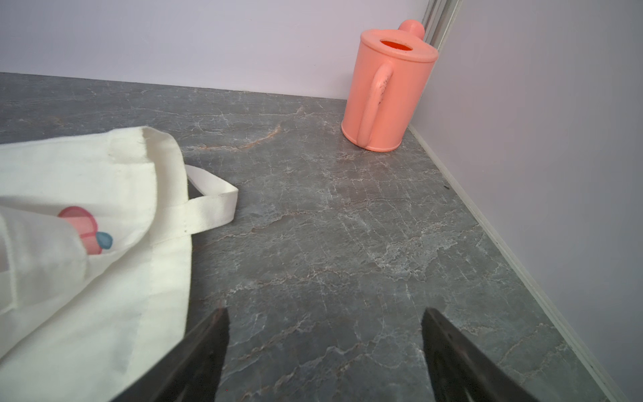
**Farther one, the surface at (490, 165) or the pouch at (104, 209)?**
Between the surface at (490, 165) and the pouch at (104, 209), the object deeper in the scene is the surface at (490, 165).

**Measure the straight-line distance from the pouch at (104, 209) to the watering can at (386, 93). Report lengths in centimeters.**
Measured point to point, the pouch at (104, 209) and the watering can at (386, 93) are 28.3 centimetres apart.

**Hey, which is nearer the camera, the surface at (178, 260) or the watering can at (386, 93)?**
In this photo, of the surface at (178, 260) and the watering can at (386, 93), the one closer to the camera is the surface at (178, 260).

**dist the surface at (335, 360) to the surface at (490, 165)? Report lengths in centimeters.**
The actual distance between the surface at (335, 360) and the surface at (490, 165) is close to 31.0 centimetres.

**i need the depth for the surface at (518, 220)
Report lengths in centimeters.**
From the viewpoint of this photo, the surface at (518, 220) is 26.7 centimetres away.

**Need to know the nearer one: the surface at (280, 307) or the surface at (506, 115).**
Between the surface at (280, 307) and the surface at (506, 115), the one that comes first in depth is the surface at (280, 307).

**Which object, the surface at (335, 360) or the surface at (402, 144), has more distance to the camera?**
Of the two, the surface at (335, 360) and the surface at (402, 144), the farther is the surface at (402, 144).

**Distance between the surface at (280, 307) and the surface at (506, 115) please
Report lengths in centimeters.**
The Euclidean distance from the surface at (280, 307) to the surface at (506, 115) measures 34.4 centimetres.

